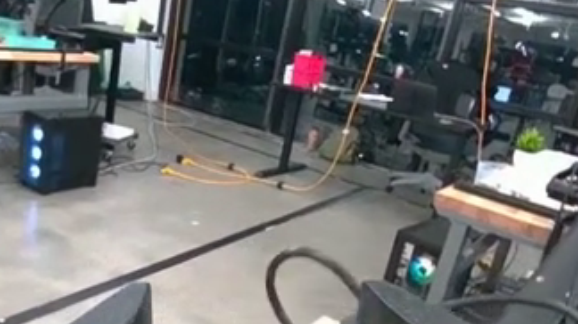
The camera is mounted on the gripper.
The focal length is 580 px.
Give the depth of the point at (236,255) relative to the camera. approx. 321 cm
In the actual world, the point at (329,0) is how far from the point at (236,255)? approx. 303 cm
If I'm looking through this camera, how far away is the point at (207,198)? approx. 402 cm
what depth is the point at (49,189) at approx. 350 cm
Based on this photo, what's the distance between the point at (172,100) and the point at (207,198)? approx. 253 cm
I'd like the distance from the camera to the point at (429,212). approx. 475 cm
